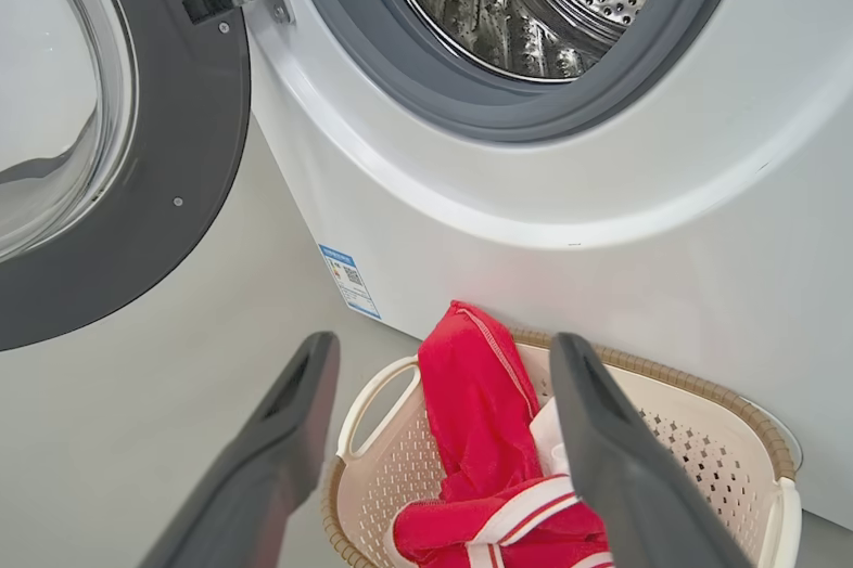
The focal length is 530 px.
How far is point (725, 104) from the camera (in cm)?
28.3
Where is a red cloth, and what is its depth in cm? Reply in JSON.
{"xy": [473, 534], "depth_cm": 37.4}
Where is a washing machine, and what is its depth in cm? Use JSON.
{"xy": [680, 112], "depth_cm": 30.3}
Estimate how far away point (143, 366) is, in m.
0.845
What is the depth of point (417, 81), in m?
0.429
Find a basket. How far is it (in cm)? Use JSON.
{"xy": [714, 428], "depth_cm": 39.0}
